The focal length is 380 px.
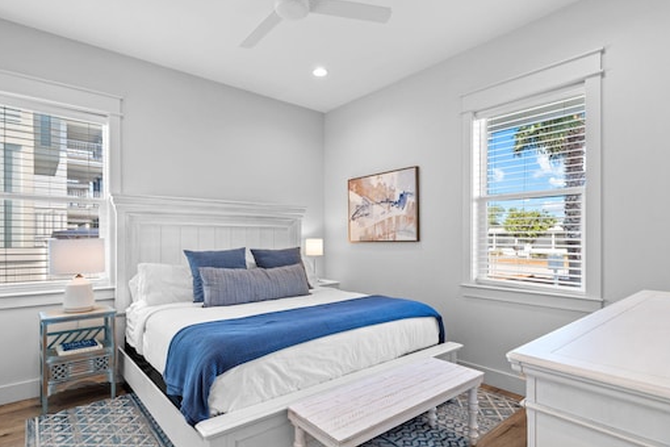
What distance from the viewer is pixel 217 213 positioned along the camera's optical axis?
3905 millimetres

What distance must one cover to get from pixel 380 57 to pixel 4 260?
3525 mm

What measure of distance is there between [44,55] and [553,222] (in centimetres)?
420

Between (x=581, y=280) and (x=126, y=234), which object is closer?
(x=581, y=280)

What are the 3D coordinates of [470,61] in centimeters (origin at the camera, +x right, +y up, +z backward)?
(117, 140, -340)

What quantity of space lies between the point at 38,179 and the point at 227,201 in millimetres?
1572

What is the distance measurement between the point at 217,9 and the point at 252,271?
1978 millimetres

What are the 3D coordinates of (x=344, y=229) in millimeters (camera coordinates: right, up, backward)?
(116, -81, -4658)

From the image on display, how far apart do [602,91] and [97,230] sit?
408cm

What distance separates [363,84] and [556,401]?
3786mm

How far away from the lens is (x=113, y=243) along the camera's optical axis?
11.0 feet

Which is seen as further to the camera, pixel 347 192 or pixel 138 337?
pixel 347 192

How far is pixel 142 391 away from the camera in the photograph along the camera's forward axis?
2542 millimetres

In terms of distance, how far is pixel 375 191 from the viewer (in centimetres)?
425

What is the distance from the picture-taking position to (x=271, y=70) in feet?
12.4

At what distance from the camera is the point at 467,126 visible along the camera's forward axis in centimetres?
340

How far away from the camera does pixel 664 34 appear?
2.42 metres

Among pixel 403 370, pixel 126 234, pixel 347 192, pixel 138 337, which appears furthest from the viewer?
pixel 347 192

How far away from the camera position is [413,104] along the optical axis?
388 centimetres

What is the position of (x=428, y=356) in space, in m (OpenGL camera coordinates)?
(0.65, -0.92, -2.58)

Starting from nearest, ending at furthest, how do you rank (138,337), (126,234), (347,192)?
(138,337)
(126,234)
(347,192)

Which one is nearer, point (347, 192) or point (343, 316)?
point (343, 316)

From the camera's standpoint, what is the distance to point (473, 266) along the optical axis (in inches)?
132
